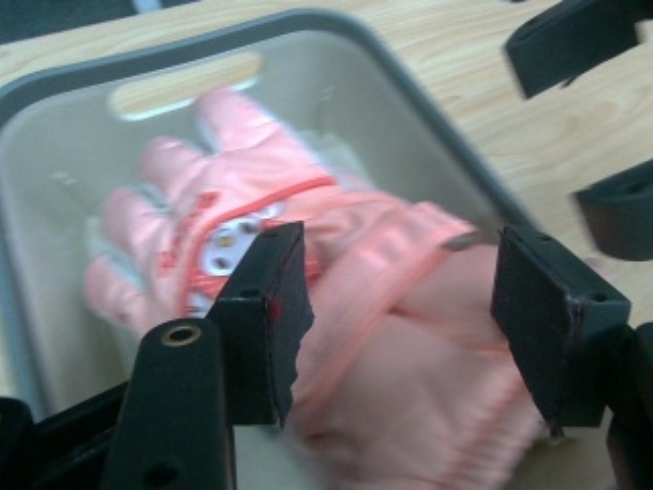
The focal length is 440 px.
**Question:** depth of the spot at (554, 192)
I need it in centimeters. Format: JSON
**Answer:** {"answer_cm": 30.2}

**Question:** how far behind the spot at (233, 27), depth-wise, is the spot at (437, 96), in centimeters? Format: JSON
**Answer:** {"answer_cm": 10.6}

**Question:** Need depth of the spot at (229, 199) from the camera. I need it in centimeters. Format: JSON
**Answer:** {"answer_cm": 15.2}

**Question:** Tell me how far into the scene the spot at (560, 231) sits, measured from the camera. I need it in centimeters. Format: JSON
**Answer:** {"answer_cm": 28.6}

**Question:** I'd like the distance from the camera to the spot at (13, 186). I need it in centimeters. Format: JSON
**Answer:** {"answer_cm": 20.5}

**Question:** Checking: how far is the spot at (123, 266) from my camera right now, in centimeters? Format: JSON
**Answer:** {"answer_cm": 18.2}

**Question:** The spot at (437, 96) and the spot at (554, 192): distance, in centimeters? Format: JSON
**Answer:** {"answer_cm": 11.7}

